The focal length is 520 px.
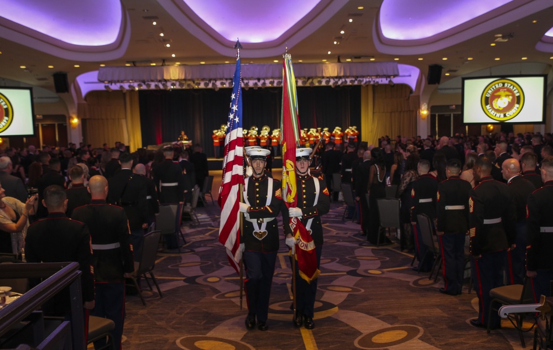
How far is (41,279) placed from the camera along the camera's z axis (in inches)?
145

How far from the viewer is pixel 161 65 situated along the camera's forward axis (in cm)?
1933

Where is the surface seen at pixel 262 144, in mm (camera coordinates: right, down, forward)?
(-619, -1415, 23891)

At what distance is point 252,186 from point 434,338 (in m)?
2.32

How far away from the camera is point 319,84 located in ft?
63.7

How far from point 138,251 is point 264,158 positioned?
2.83 meters

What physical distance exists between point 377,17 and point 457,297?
31.6 ft

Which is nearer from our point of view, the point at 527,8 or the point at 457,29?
the point at 527,8

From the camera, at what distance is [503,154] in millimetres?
9172

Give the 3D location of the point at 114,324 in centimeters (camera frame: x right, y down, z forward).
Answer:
(-134, 124, 434)

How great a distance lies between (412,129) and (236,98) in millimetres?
20202

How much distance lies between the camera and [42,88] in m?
24.8

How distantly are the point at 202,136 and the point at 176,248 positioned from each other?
19.9 metres

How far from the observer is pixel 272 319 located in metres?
5.77

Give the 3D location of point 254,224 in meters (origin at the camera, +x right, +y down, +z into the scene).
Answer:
(-0.22, 0.50, 5.34)

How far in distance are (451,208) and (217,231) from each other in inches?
222

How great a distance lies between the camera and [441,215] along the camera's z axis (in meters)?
6.39

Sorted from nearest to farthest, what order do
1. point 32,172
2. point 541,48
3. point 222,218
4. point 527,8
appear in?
point 222,218
point 32,172
point 527,8
point 541,48

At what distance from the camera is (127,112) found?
27016mm

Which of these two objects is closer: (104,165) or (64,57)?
(104,165)

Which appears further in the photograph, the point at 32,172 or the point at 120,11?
the point at 120,11

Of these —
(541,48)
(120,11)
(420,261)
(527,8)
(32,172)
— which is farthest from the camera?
(541,48)

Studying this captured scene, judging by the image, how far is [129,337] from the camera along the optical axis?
17.3 ft
